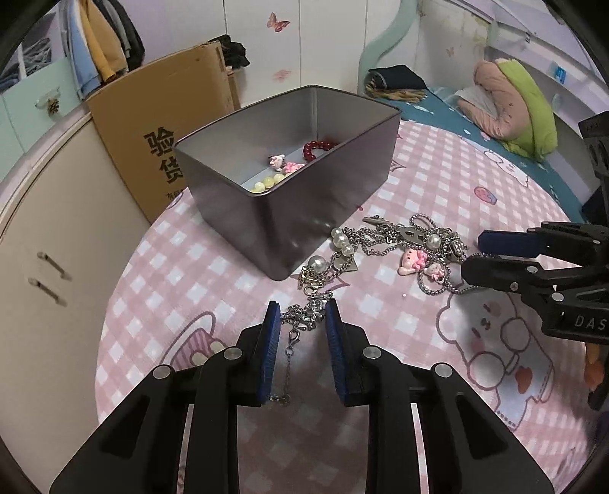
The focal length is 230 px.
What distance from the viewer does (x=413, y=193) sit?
0.184m

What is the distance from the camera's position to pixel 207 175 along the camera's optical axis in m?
0.107

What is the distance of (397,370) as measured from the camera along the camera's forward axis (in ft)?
0.213

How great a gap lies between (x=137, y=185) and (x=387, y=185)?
0.883 m

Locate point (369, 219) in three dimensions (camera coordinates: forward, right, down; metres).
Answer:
(0.166, 0.050, -0.025)

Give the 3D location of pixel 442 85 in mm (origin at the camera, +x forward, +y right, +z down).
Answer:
(1188, 1067, -1266)

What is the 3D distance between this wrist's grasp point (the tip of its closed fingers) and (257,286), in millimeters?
32

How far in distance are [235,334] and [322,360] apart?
0.051m

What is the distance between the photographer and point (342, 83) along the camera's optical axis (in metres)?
1.185

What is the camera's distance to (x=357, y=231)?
0.162m

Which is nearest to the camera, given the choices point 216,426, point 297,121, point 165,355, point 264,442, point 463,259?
point 216,426

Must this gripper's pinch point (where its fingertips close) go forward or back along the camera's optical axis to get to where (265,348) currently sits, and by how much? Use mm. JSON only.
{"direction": "back", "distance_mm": 49}

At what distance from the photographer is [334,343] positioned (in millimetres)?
88

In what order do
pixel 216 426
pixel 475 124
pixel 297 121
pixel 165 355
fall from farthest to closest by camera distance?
pixel 475 124
pixel 297 121
pixel 165 355
pixel 216 426

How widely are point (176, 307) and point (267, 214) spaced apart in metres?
0.092

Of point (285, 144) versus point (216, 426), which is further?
point (285, 144)

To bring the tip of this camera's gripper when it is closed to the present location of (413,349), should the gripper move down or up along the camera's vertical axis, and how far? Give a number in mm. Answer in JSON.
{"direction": "down", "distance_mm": 19}

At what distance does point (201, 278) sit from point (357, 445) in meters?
0.137

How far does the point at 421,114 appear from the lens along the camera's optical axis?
95.2cm

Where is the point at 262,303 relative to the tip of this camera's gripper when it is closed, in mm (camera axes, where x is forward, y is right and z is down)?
(5, -22, -5)

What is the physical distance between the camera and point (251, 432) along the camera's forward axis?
92mm

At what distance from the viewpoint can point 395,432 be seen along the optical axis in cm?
4.2

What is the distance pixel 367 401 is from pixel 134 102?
32.34 inches

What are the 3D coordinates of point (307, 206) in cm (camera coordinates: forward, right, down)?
(11.6, 0.4, -2.4)

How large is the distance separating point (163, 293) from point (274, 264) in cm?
8.2

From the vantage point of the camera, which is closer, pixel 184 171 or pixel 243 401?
pixel 243 401

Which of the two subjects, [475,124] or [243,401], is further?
[475,124]
